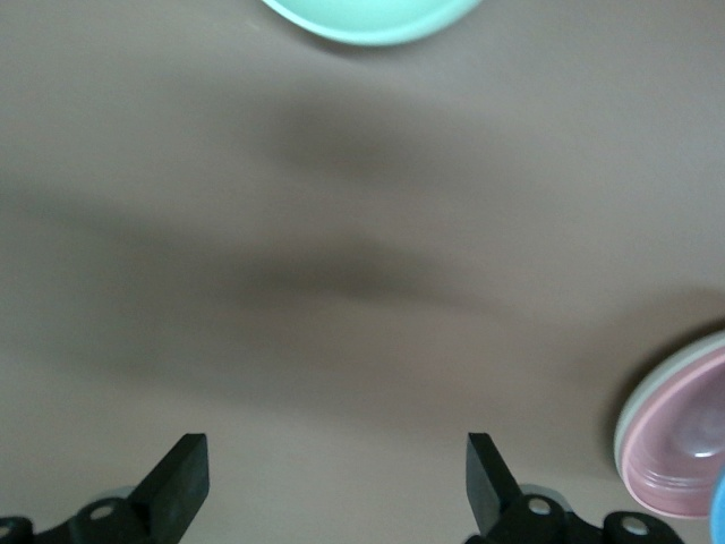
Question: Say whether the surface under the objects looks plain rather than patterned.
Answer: Yes, the surface looks plain.

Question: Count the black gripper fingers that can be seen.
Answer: There are two black gripper fingers.

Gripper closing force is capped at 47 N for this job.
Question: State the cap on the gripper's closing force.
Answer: 47 N

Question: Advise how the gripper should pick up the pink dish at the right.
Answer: Pinch its rim gently

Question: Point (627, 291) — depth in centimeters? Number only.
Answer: 31.1

